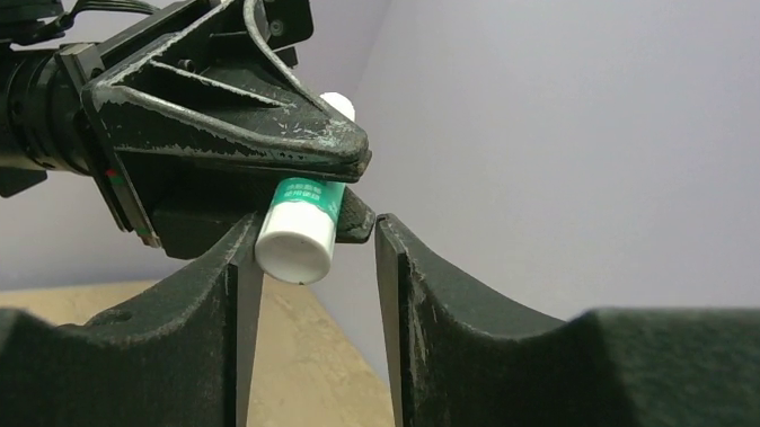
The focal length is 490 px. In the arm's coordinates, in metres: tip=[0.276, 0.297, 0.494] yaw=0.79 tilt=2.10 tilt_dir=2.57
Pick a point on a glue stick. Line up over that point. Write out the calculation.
Glue stick: pixel (298, 231)
Where the gripper would land: (319, 257)
Error right in the image ≈ -0.010 m
Error up in the image ≈ -0.025 m (measured in the arm's xy plane; from this camera angle, the point appears above the landing spot)
Image right, in the arm's axes = (cos(yaw), sin(yaw)) = (cos(0.79), sin(0.79)) = (0.704, 0.710)
Image up, in the arm's axes = (-sin(yaw), cos(yaw)) = (-0.710, 0.704)
Move = error right · image right + error up · image up = -0.010 · (0.704, 0.710) + (-0.025) · (-0.710, 0.704) = (0.011, -0.025) m
Target = tip + move = (0.276, 0.297) + (0.011, -0.025) = (0.287, 0.272) m
Length of the move = √(0.011² + (-0.025)²) = 0.027 m
Lined up before moving (within 0.02 m)? 0.027 ≥ 0.02, so no
